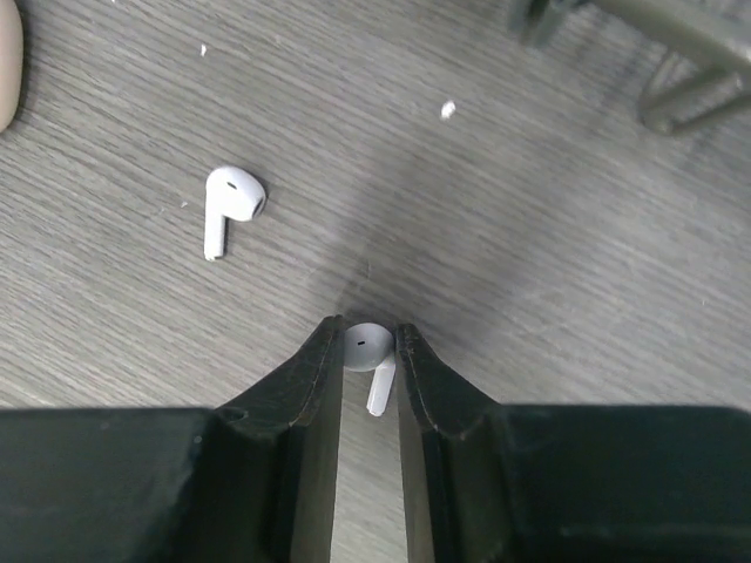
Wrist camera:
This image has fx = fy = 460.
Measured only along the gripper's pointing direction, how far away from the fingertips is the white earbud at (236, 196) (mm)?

27

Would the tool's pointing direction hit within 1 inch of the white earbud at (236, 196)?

No.

